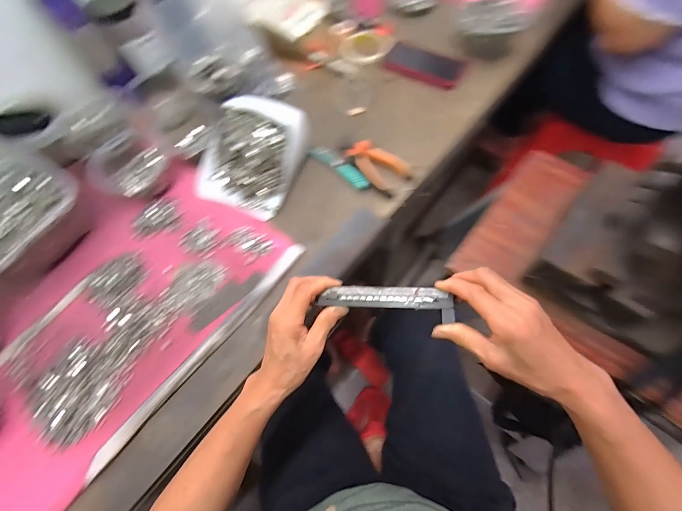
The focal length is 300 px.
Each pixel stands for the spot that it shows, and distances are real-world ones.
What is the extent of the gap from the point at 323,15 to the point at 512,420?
95.7 centimetres

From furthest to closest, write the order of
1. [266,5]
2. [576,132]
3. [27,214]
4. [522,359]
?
[576,132] > [266,5] > [27,214] > [522,359]

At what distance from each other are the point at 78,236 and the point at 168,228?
148mm

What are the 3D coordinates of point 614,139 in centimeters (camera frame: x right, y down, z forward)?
(75.6, -32.2, 82.1)

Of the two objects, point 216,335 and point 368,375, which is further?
point 368,375

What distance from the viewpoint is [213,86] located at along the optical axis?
1.693 ft

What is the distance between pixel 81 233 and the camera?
491mm

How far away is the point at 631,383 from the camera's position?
0.392 meters

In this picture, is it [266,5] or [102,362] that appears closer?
[102,362]

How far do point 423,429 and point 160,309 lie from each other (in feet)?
1.546

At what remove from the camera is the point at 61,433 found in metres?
0.369

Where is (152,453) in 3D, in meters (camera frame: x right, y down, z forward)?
(-0.236, 0.248, 0.373)

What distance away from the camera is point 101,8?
0.514 metres

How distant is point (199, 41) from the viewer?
0.536 m

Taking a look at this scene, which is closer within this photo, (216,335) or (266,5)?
(216,335)

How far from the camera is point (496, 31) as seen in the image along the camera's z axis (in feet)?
1.884

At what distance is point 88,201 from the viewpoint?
0.481 metres

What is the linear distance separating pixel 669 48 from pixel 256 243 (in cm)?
89.3

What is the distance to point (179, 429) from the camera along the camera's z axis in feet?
1.253

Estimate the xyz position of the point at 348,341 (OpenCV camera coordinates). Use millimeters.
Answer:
(28, 303, 1052)

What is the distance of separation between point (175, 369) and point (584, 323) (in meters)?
0.574

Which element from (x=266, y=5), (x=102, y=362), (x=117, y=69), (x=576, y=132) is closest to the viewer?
(x=102, y=362)

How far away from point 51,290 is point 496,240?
69.6cm
